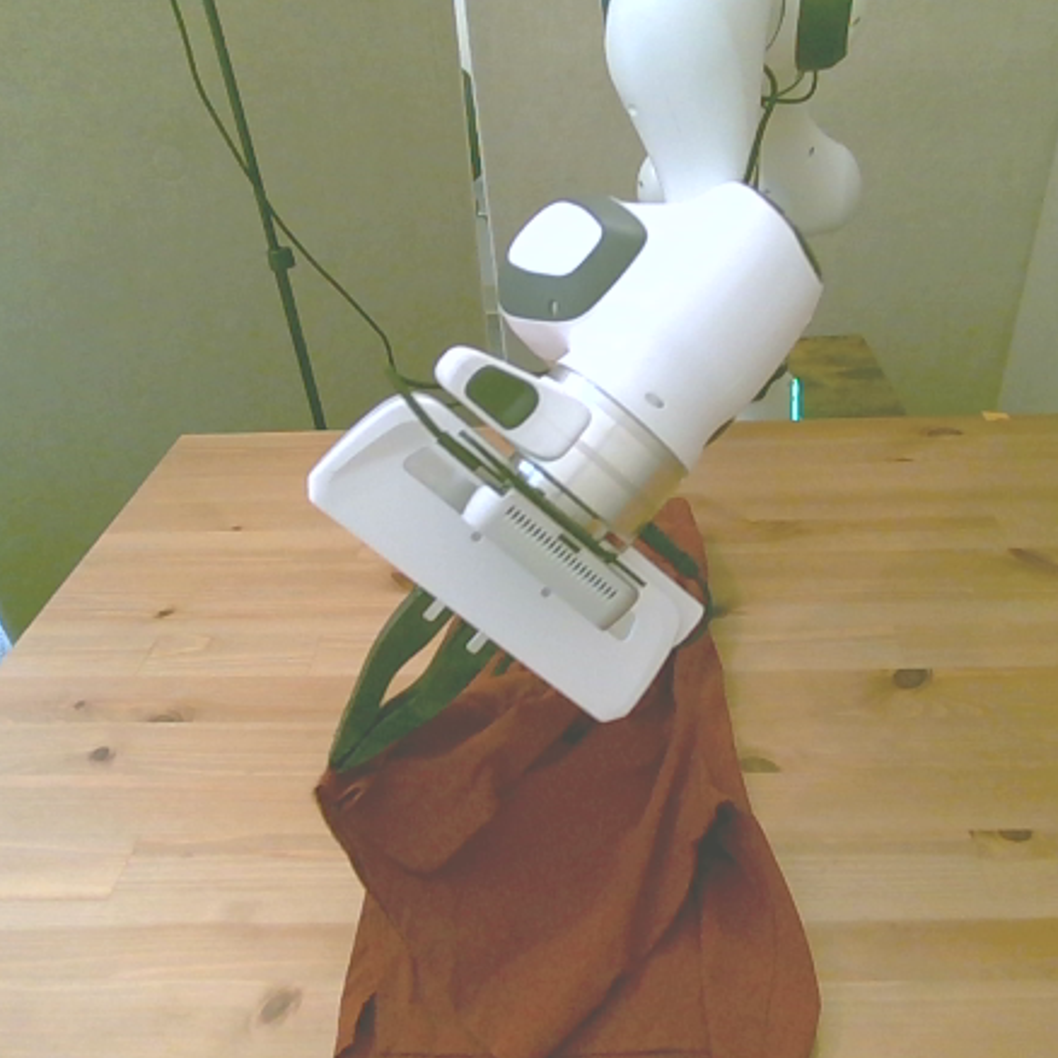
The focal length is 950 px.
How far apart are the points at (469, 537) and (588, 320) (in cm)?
12.6
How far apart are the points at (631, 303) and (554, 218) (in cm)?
9.4
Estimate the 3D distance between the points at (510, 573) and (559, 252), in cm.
17.1
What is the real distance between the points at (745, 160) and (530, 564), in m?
0.336
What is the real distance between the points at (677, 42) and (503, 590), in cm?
37.5
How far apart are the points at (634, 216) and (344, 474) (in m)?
0.211
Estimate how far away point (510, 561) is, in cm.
47.0
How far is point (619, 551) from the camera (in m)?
0.484
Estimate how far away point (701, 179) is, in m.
0.648
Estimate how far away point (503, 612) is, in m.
0.472
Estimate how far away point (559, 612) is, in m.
0.480
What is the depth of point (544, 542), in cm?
47.6
